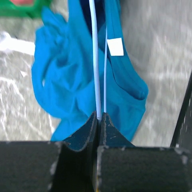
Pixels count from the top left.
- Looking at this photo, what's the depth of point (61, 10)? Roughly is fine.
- 47 centimeters
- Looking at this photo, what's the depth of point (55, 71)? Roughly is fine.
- 34 centimeters
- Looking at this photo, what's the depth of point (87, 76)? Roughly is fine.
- 31 centimeters
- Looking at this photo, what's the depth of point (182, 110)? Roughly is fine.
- 31 centimeters
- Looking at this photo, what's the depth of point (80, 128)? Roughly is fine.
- 10 centimeters
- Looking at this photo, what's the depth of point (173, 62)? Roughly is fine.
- 34 centimeters
